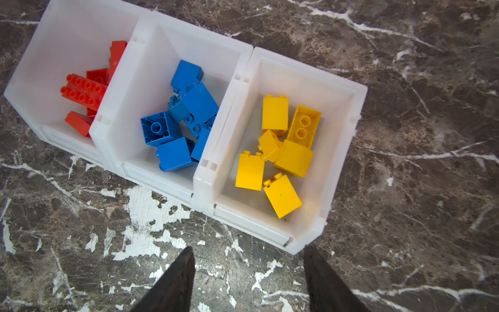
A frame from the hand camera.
If the yellow brick at x=279, y=191 were picked up and set down at the small blue square brick at x=160, y=127, it would have traveled across the image to the left.
The vertical direction in the picture that takes the yellow brick at x=279, y=191 to the small blue square brick at x=160, y=127 is up.
